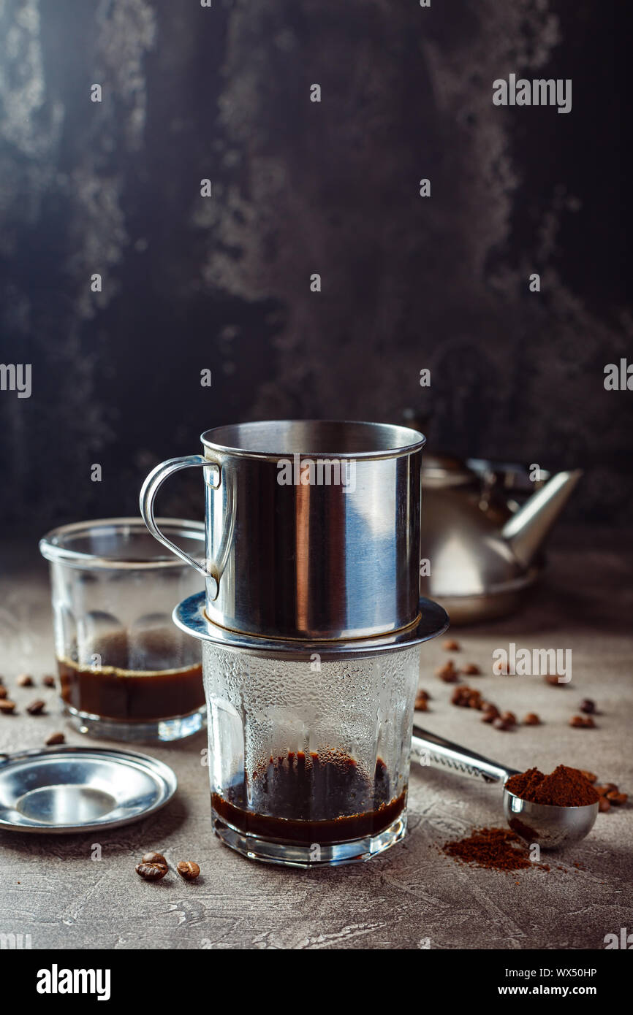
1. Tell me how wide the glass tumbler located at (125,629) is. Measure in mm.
66mm
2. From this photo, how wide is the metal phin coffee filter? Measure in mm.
97mm
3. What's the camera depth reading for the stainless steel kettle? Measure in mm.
857mm
